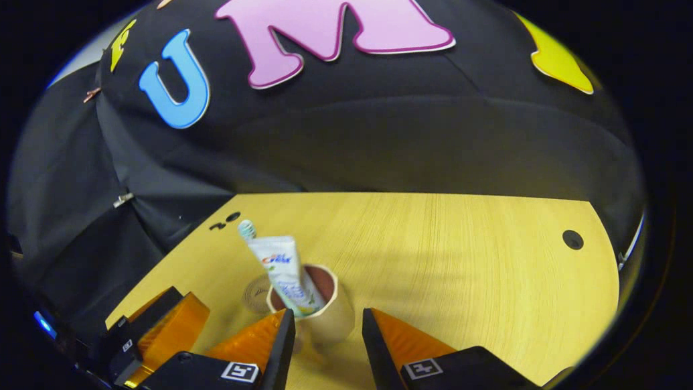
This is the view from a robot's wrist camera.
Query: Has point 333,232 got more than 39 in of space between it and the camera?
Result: No
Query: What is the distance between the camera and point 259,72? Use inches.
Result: ~12.7 in
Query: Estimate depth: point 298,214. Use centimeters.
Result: ~49.3 cm
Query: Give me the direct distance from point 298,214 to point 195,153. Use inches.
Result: ~17.2 in
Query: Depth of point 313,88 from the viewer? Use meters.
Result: ~0.335 m
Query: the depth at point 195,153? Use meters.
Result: ~0.563 m
